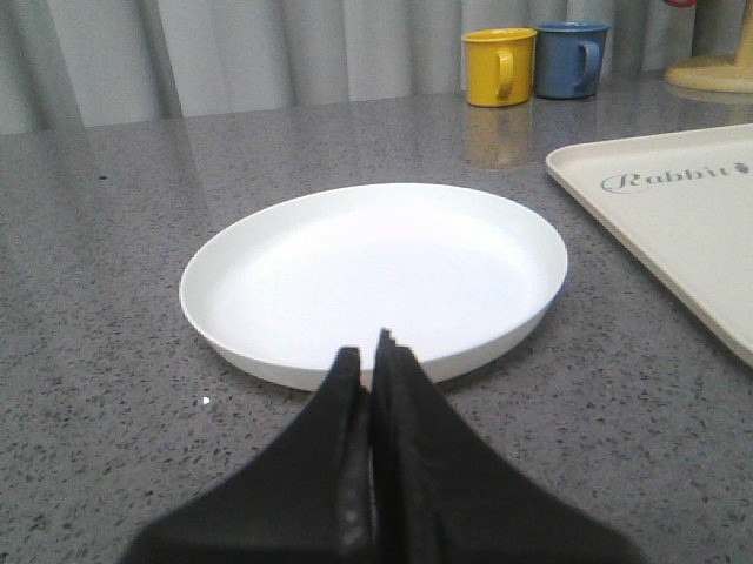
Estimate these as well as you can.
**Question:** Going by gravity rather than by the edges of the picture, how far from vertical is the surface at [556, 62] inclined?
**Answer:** 3 deg.

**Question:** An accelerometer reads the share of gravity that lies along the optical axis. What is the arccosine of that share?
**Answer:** 60 deg.

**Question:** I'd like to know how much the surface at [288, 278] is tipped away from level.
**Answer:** 1 deg.

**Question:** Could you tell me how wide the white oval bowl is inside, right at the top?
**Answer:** 17.9 cm.

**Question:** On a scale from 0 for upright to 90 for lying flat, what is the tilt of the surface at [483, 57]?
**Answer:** 3 deg.

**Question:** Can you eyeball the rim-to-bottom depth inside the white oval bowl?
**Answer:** 1.9 cm.

